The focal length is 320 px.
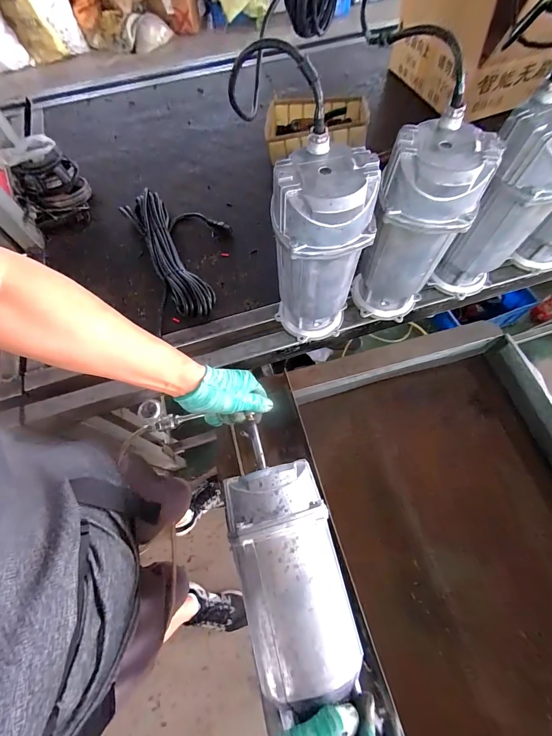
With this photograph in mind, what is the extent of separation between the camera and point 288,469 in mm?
413

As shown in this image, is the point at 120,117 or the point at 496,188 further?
the point at 120,117

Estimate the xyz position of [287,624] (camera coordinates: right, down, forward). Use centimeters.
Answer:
(1.3, 27.5, 34.4)

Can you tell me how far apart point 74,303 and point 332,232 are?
299mm

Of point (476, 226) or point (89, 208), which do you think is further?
point (89, 208)

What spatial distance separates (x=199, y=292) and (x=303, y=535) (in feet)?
1.503

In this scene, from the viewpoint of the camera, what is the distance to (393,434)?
0.698 m

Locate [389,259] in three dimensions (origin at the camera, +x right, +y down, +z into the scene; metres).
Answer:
(0.177, -0.168, 0.498)

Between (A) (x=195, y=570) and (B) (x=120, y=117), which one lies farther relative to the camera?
(A) (x=195, y=570)

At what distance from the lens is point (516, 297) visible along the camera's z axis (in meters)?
1.531

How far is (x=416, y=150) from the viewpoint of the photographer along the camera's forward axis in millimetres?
381

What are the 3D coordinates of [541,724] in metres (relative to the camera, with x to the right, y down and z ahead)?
(0.445, 0.598, 0.536)

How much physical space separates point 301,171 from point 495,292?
0.543 metres

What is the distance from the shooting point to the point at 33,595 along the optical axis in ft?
0.790

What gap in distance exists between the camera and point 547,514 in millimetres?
545

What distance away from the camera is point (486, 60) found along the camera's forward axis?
2.441 ft

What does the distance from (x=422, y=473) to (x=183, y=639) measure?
3.402 feet

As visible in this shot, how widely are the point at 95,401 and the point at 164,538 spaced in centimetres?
79.1

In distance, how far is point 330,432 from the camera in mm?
694

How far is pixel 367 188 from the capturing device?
1.206 feet

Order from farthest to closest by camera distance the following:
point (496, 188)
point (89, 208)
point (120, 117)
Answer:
point (120, 117) > point (89, 208) > point (496, 188)

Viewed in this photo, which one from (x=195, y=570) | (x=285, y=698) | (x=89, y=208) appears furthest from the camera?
(x=195, y=570)

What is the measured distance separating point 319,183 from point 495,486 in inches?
23.91
